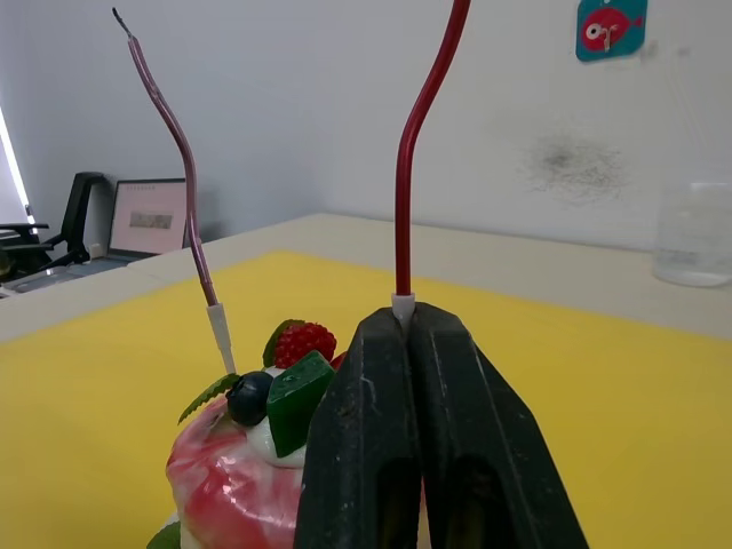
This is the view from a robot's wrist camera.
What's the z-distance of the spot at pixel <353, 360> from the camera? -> approximately 7.2cm
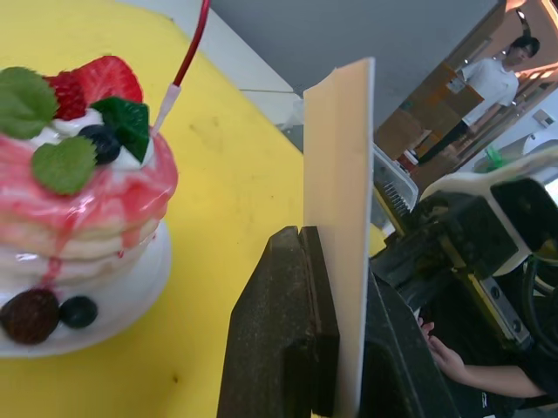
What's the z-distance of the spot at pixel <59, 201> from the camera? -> approximately 11.4cm
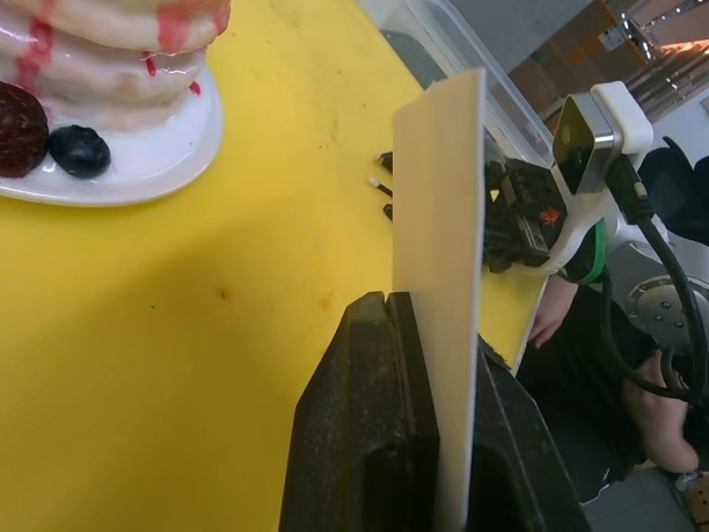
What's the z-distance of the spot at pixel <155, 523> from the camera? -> approximately 10.0cm
